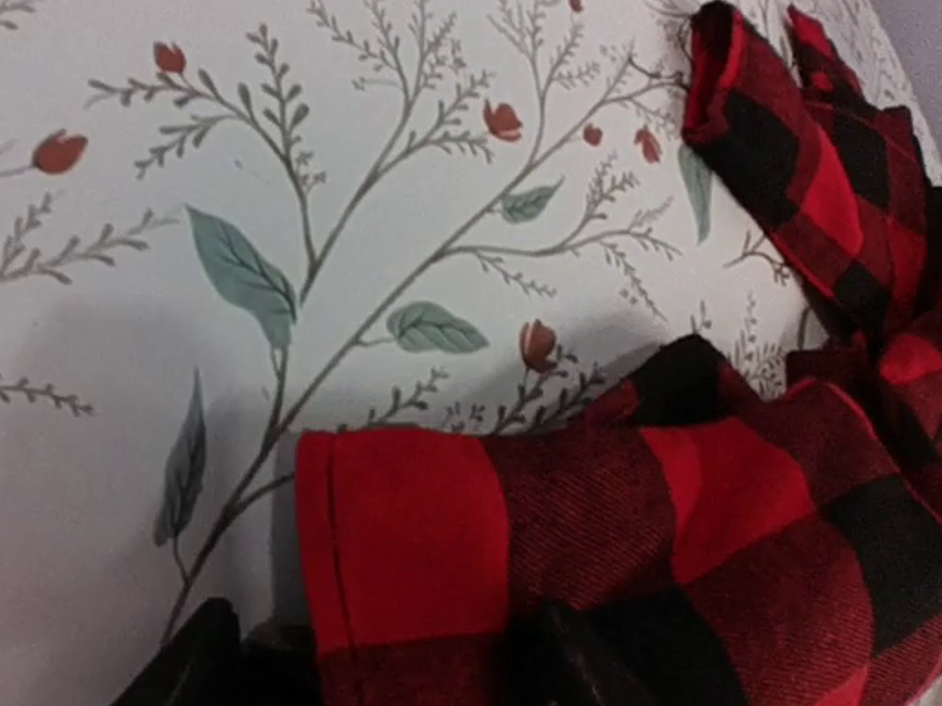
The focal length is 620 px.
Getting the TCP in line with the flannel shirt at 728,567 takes 6.3cm to the right and 0.4cm up.
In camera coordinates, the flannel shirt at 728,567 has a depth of 9.6cm.
